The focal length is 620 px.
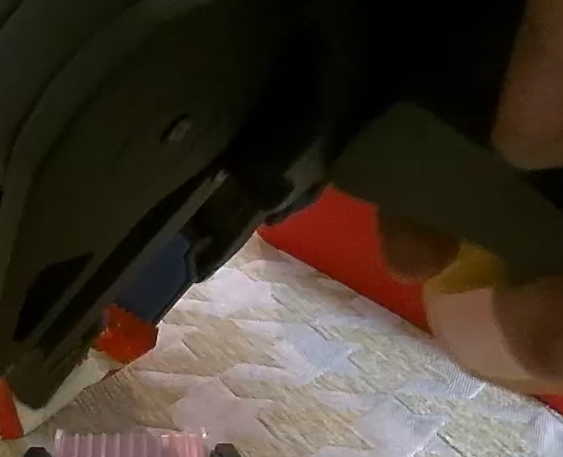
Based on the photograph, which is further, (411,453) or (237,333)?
(237,333)

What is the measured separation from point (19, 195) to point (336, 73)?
0.131 ft

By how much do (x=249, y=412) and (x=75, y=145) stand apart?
0.462 feet

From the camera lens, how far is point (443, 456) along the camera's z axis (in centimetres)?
17.8

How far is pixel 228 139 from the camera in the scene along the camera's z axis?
0.282ft

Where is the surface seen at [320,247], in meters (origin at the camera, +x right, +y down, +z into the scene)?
(0.016, 0.007, 0.256)

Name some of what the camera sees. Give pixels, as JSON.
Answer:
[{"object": "candy packet", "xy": [53, 405]}]

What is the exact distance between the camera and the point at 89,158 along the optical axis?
0.064 meters

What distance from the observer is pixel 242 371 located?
0.659 ft

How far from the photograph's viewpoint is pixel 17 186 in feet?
0.199

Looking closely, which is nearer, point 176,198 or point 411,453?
point 176,198

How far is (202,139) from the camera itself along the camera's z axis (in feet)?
0.263

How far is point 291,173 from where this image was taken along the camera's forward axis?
8.9 cm

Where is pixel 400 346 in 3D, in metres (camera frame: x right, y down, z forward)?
(0.045, 0.042, 0.223)

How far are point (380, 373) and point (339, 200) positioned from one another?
69 mm

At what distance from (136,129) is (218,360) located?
14.8 centimetres

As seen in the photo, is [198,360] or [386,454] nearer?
[386,454]

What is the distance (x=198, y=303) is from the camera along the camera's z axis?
23.0cm
